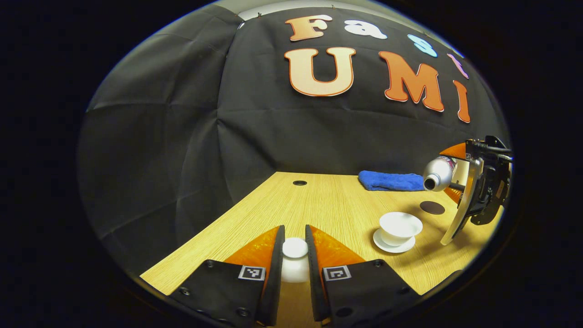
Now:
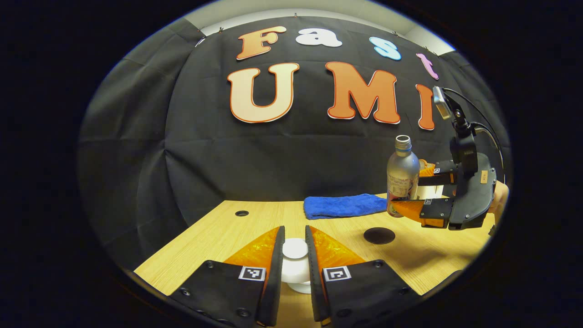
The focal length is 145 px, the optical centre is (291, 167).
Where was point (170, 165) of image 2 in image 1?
[222, 134]
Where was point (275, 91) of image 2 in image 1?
[336, 70]
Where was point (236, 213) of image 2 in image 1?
[293, 182]
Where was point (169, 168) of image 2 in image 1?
[221, 138]
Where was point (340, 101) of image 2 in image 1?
[395, 85]
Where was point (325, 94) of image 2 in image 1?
[381, 78]
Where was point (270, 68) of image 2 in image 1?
[328, 50]
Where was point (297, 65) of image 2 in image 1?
[353, 50]
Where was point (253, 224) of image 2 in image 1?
[315, 192]
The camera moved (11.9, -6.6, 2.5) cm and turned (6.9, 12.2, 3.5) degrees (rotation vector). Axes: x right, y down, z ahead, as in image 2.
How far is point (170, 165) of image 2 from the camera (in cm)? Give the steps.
Same point in image 1: (222, 134)
Lens distortion: too large to triangulate
Depth ≈ 51.2 cm
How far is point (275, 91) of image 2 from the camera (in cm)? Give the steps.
Same point in image 1: (336, 70)
Lens distortion: too large to triangulate
Depth ≈ 52.8 cm
